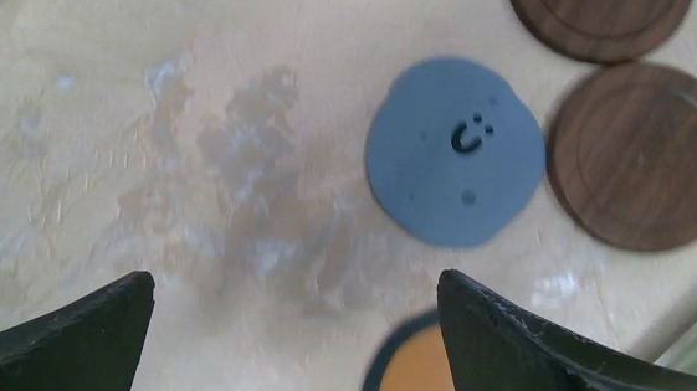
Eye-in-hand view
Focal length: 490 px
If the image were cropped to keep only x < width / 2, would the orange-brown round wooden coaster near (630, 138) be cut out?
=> yes
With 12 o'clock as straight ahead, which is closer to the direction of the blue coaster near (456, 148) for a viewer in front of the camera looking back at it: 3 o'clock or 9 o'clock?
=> 9 o'clock
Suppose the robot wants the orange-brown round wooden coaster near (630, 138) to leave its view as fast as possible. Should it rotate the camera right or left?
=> left
